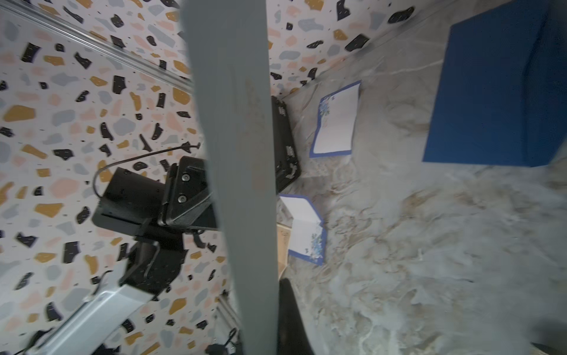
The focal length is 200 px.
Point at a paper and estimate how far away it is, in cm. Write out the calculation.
Pixel: (339, 104)
Endpoints: (330, 155), (339, 90)
Size in the image = sqrt((339 - 330)^2 + (155 - 90)^2) = 66 px
Physical size: about 16.2 cm
Distance from the camera = focal length * physical size / size in the image = 200 * 16.2 / 66 = 49.1 cm
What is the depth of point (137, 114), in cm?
68.5
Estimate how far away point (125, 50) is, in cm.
63.8
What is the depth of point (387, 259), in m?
0.33
